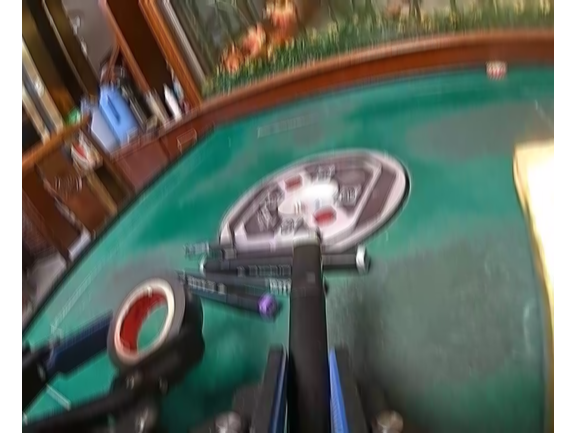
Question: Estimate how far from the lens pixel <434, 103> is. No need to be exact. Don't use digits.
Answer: forty-five centimetres

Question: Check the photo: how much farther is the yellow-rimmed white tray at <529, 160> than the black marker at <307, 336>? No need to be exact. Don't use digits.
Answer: eight centimetres

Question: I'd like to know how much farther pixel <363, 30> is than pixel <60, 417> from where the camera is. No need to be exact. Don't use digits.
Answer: one hundred ten centimetres

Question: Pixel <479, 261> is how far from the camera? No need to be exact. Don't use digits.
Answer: nineteen centimetres

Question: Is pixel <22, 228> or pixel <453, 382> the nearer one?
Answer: pixel <453, 382>

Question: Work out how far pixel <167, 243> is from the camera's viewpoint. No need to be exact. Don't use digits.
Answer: thirty-nine centimetres

